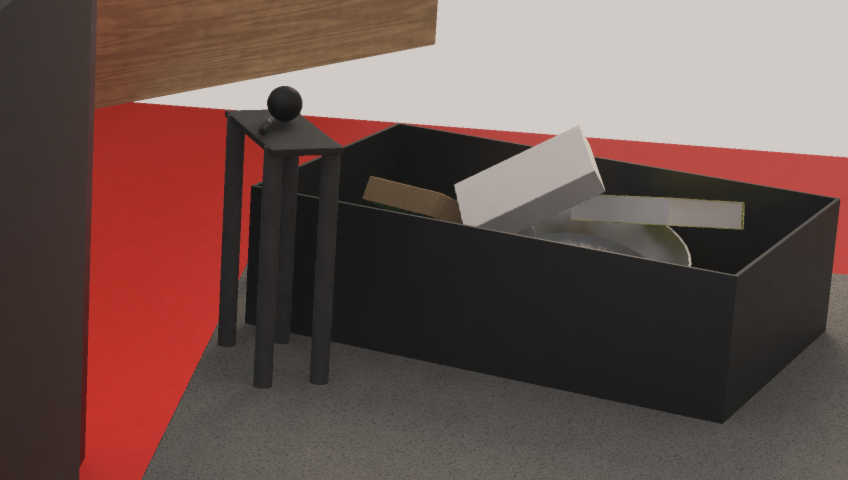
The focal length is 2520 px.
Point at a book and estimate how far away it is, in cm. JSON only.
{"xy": [661, 211], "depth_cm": 293.3}
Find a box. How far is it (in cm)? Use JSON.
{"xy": [531, 185], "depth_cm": 294.9}
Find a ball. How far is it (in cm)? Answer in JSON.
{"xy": [284, 103], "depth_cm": 280.4}
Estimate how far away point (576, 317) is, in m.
2.814
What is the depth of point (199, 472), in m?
2.533
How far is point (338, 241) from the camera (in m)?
2.922
